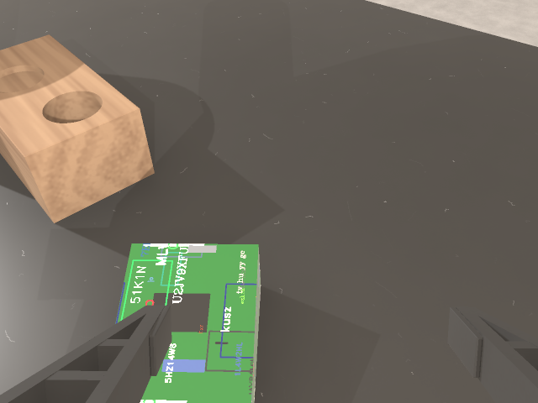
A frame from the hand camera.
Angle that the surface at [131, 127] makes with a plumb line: 0 degrees
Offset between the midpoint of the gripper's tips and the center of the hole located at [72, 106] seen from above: 18.3 centimetres
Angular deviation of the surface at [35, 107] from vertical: 90 degrees
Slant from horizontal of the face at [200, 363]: 12 degrees
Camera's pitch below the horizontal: 44 degrees
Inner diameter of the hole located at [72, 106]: 3.0 centimetres
